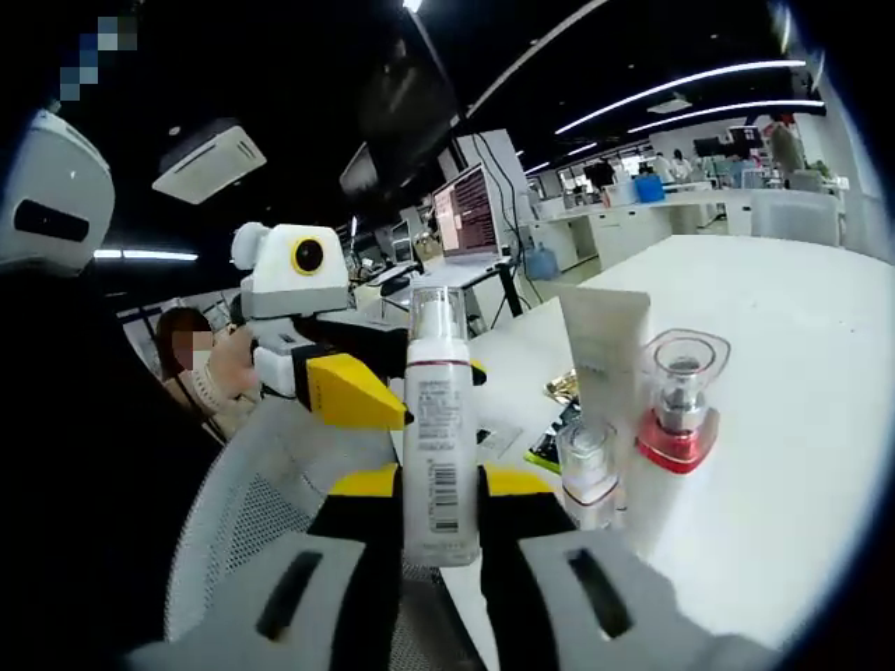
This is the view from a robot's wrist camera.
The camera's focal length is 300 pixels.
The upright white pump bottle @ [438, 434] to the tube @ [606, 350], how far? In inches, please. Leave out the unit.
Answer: 3.5
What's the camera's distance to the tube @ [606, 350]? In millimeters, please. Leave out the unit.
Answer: 127
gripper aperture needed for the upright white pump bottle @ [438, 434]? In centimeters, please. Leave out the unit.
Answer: 2.7
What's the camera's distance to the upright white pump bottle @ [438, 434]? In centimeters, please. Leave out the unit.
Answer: 10.5
